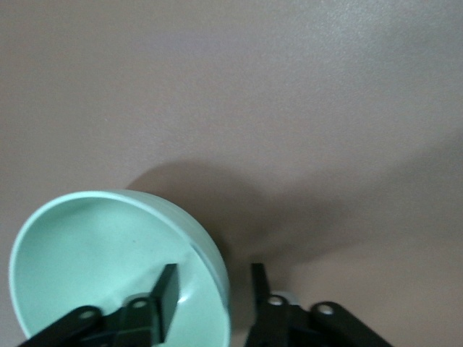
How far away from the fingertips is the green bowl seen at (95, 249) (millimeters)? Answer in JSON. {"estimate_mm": 86}
